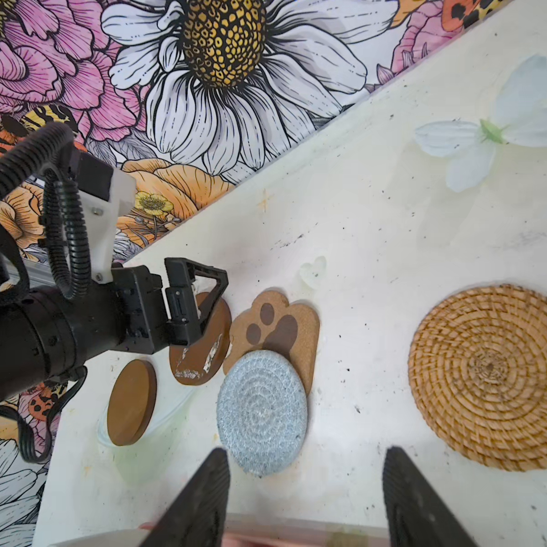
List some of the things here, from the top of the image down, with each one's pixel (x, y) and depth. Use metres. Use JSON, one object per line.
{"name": "paw-shaped cork coaster", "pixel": [271, 323], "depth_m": 0.322}
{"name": "round brown wooden coaster", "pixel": [132, 400], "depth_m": 0.426}
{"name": "light blue round coaster", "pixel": [262, 410], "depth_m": 0.288}

